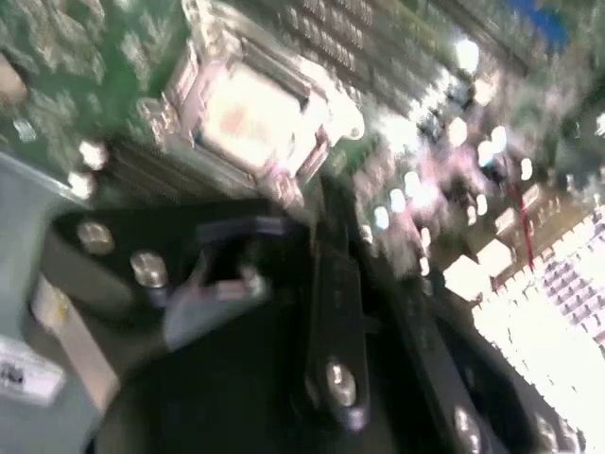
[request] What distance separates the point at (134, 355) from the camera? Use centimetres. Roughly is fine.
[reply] 7 centimetres
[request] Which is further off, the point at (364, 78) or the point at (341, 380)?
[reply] the point at (364, 78)
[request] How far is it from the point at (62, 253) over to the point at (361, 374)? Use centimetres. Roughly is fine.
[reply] 6 centimetres
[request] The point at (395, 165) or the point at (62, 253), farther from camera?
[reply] the point at (395, 165)
